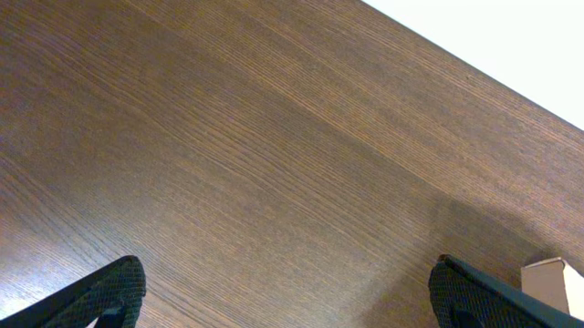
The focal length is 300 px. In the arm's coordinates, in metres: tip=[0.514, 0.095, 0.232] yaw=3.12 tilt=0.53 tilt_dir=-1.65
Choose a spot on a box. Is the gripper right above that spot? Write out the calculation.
Box: pixel (552, 282)
Spot straight below the gripper: (284, 209)
Gap right in the image ≈ 0.281 m
Gap up in the image ≈ -0.072 m
Image right, in the arm's axes = (cos(yaw), sin(yaw)) = (cos(3.12), sin(3.12)) = (-1.000, 0.022)
Image up, in the arm's axes = (-sin(yaw), cos(yaw)) = (-0.022, -1.000)
Move = gap right · image right + gap up · image up = 0.281 · (-1.000, 0.022) + (-0.072) · (-0.022, -1.000) = (-0.279, 0.078) m
Goal = tip + move = (0.514, 0.095) + (-0.279, 0.078) = (0.235, 0.173) m
Length of the move = √((-0.279)² + 0.078²) = 0.290 m
Lined up (within 0.02 m)? 0.290 ≥ 0.02, so no
